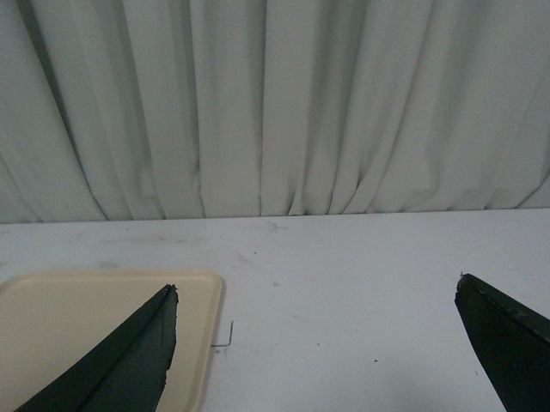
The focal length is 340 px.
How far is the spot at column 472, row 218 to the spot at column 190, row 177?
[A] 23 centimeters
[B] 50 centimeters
B
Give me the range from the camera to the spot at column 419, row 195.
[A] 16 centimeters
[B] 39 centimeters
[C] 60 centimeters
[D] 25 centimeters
C
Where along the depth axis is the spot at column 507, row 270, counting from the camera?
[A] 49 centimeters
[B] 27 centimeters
A
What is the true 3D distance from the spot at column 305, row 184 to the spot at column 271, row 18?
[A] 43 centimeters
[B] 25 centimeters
B
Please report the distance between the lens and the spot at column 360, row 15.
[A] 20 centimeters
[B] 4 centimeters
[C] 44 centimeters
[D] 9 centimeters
C
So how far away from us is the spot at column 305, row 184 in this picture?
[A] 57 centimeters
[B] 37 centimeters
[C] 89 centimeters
A
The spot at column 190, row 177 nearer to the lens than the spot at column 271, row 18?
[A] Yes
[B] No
B
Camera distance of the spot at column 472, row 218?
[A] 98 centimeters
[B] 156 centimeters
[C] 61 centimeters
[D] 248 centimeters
C
